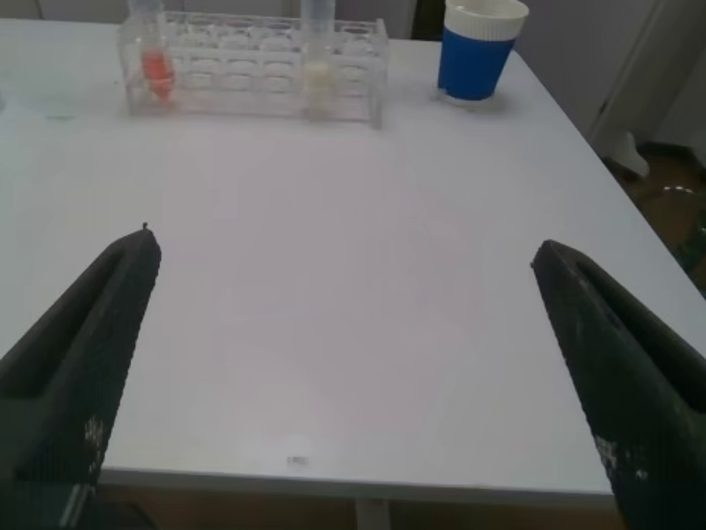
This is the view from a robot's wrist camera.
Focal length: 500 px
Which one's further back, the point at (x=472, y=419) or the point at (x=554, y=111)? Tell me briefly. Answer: The point at (x=554, y=111) sits farther back.
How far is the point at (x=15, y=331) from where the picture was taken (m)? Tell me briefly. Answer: Around 0.262 meters.
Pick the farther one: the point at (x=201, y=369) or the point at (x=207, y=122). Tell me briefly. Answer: Looks like the point at (x=207, y=122).
